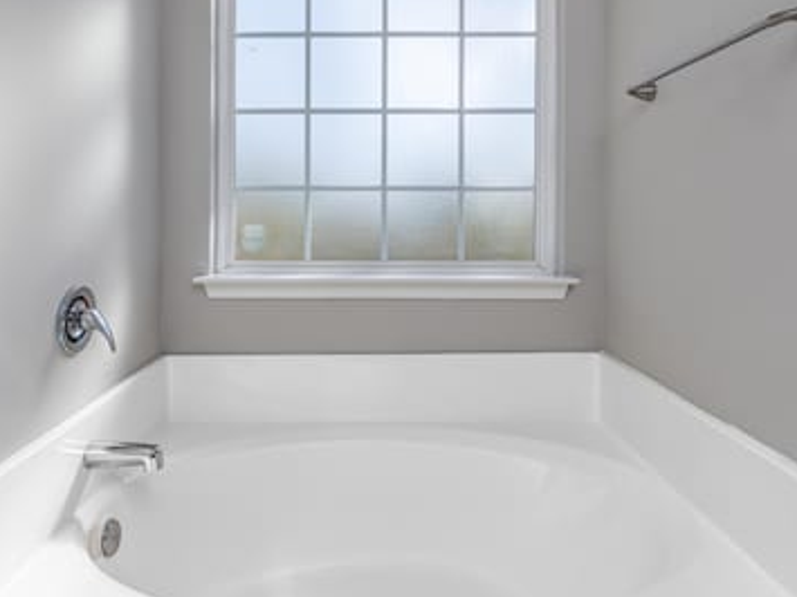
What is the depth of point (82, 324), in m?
1.373
